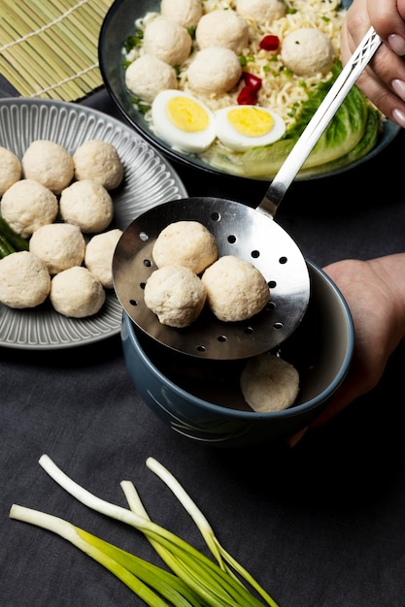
1. How far does the boiled egg half seen at [248, 127] lie from the point of view of this shot?
Approx. 78.9 centimeters.
2. How far does the surface at [177, 41] lie from the point of view of this shot?
Approx. 82.2 centimeters.
3. How far does the blue ceramic bowl seen at [219, 388] lie from the point of view of this shot?
Approx. 64.8 centimeters.
4. How far does the white round meatball seen at [235, 289] lie from the point of view of this shot?
Approx. 59.0 centimeters.
5. How far does the surface at [112, 340] lie from the point of view of this shot?
Approx. 70.1 centimeters.
6. How far does the green leafy vegetable seen at [327, 144] lie from the point of view of this shot?
Approx. 76.3 centimeters.
7. i need the depth for the surface at [387, 392]
Approx. 71.4 centimeters.
